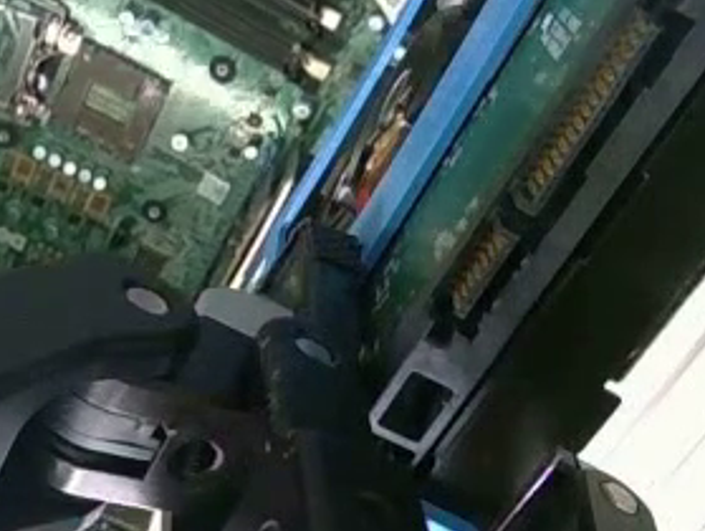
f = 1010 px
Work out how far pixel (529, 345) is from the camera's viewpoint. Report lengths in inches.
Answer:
Approximately 5.0in.
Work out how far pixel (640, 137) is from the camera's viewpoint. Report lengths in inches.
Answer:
4.6in, roughly.
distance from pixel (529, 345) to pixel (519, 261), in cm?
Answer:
roughly 1.1cm
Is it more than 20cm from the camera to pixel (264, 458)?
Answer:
no
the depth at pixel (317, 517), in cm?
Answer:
8.3cm or so.
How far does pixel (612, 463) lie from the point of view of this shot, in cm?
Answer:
It's about 55.1cm away.
